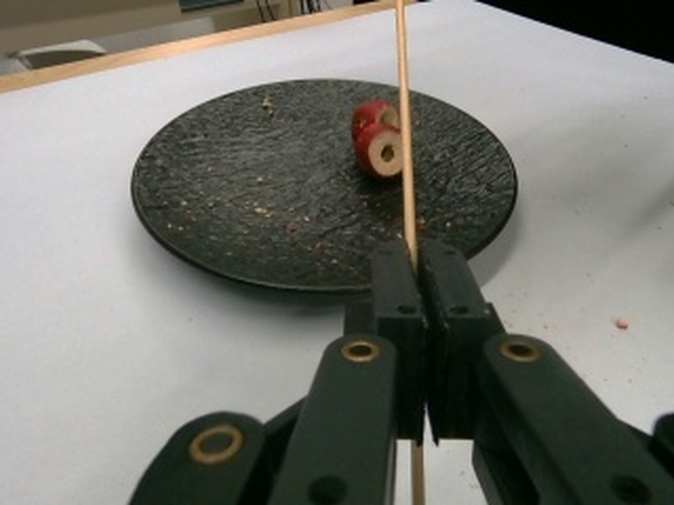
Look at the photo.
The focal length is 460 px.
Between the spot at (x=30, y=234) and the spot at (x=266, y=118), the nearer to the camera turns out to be the spot at (x=30, y=234).
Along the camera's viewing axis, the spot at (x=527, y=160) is 30.1 cm out.
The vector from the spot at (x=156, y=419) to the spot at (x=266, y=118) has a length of 20.5 cm.
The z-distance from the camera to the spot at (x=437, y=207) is 24.3 cm.
